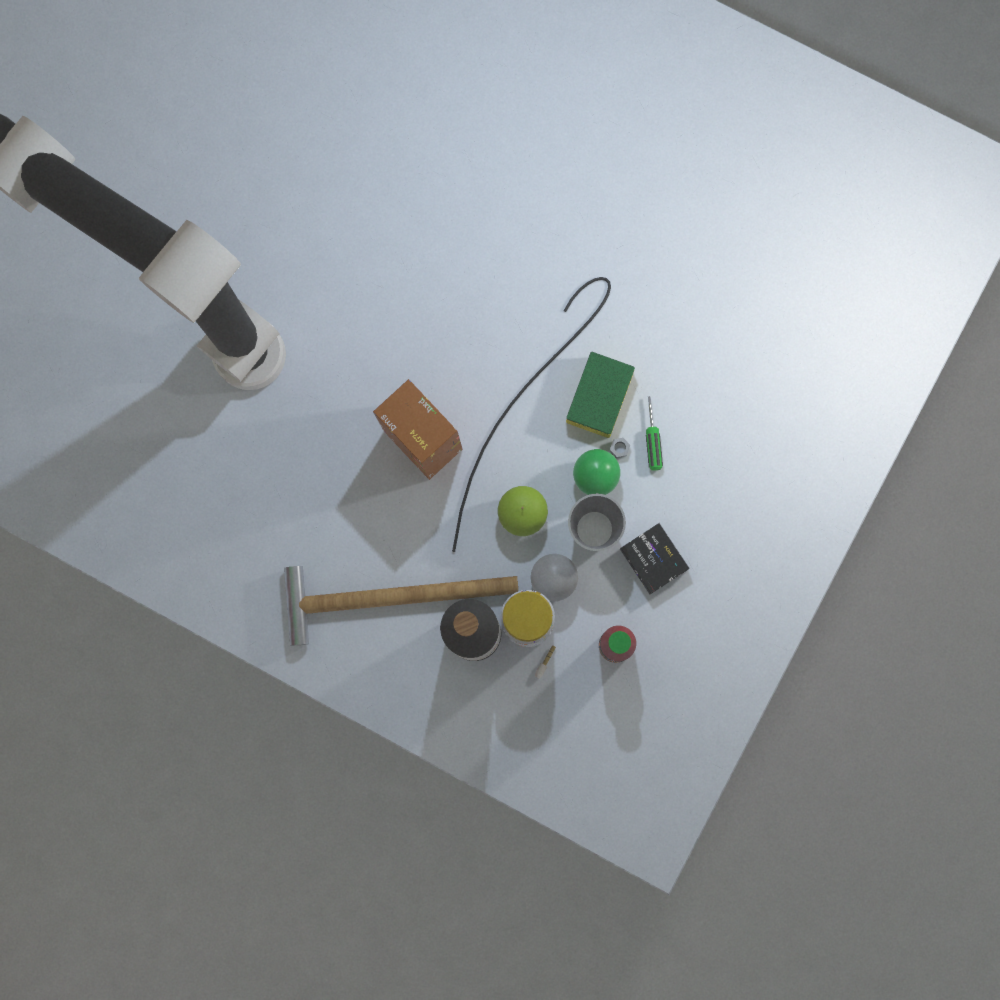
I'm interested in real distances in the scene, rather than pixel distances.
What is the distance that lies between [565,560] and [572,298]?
15.21 inches

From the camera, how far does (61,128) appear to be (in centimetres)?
247.5

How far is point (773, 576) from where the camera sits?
7.784 feet

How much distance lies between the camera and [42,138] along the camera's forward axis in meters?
2.001

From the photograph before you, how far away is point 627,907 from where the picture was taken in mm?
3137

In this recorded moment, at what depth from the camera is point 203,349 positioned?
90.18 inches

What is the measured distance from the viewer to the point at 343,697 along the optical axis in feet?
7.757

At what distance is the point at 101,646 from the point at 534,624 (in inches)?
50.17

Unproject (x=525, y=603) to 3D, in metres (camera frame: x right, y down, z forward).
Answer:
(0.034, 0.138, 2.243)

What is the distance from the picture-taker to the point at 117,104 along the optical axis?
247.8 centimetres

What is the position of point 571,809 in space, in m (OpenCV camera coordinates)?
(0.099, 0.431, 2.339)

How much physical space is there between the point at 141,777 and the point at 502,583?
3.777ft

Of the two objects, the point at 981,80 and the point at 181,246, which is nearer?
the point at 181,246

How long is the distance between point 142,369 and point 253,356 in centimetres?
21.7

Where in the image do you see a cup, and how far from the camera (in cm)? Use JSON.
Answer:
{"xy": [596, 522], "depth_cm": 238.3}

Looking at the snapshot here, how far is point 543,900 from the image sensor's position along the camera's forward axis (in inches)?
123.70

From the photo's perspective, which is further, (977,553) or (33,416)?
(977,553)

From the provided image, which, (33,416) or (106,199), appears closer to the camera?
(106,199)

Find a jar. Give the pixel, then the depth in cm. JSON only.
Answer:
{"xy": [527, 618], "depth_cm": 224.1}
